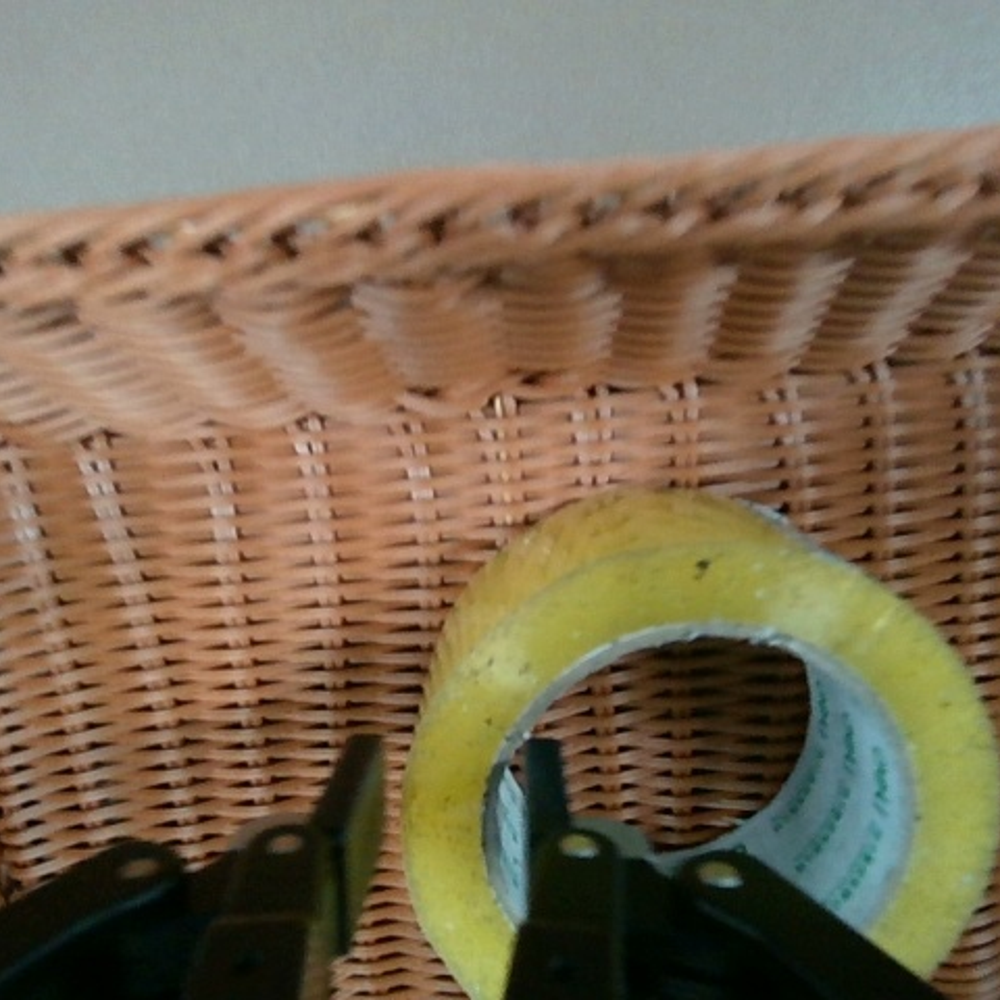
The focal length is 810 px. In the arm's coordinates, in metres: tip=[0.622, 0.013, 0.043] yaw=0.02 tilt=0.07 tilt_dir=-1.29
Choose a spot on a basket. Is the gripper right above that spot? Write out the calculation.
Basket: at (178, 463)
Going straight down, the gripper lands at: (451, 814)
Gap right in the image ≈ -0.064 m
Gap up in the image ≈ 0.069 m
Image right, in the arm's axes = (cos(yaw), sin(yaw)) = (cos(0.02), sin(0.02)) = (1.000, 0.020)
Image up, in the arm's axes = (-sin(yaw), cos(yaw)) = (-0.020, 1.000)
Move = gap right × image right + gap up × image up = -0.064 × (1.000, 0.020) + 0.069 × (-0.020, 1.000) = (-0.065, 0.068) m
Goal = tip + move = (0.622, 0.013) + (-0.065, 0.068) = (0.557, 0.081) m
Distance to move = √((-0.065)² + 0.068²) = 0.094 m
Lined up (within 0.02 m)? 0.094 ≥ 0.02, so no
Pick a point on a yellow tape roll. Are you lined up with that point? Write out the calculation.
Yellow tape roll: at (882, 823)
Going straight down, the gripper lands at: (451, 814)
Gap right in the image ≈ 0.086 m
Gap up in the image ≈ -0.002 m
Image right, in the arm's axes = (cos(yaw), sin(yaw)) = (cos(0.02), sin(0.02)) = (1.000, 0.020)
Image up, in the arm's axes = (-sin(yaw), cos(yaw)) = (-0.020, 1.000)
Move = gap right × image right + gap up × image up = 0.086 × (1.000, 0.020) + (-0.002) × (-0.020, 1.000) = (0.086, 0.000) m
Goal = tip + move = (0.622, 0.013) + (0.086, 0.000) = (0.708, 0.013) m
Distance to move = √(0.086² + 0.000²) = 0.086 m
Lined up (within 0.02 m)? 0.086 ≥ 0.02, so no
